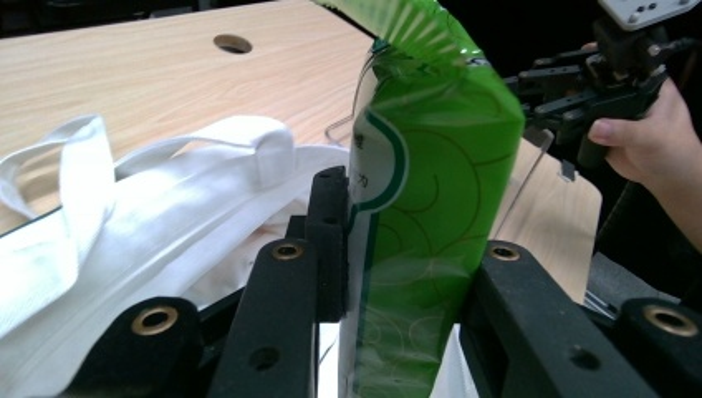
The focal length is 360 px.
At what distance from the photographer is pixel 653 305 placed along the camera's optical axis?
62 millimetres

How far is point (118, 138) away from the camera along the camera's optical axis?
12.25 inches

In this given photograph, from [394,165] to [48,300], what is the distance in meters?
0.14

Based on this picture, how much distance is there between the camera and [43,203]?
0.831 ft

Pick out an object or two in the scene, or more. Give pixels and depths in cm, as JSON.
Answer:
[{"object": "green bag", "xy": [423, 191], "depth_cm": 6.5}]

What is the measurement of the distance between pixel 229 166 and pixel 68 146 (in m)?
0.09

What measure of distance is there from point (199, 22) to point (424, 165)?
0.52 m

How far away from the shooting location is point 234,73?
1.405ft

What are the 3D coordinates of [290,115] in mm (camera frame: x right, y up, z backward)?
(-69, 96, -412)

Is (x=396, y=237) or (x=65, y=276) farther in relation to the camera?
(x=65, y=276)

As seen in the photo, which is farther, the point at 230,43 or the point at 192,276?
the point at 230,43

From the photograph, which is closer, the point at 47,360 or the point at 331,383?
the point at 47,360

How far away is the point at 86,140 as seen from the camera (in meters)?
0.21

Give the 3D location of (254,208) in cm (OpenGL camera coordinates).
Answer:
(-6.2, -0.6, -23.2)

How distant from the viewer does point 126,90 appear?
0.35m

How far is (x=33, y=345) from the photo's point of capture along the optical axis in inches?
5.66

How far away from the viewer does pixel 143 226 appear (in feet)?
0.60

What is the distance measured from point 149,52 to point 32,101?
13.6cm
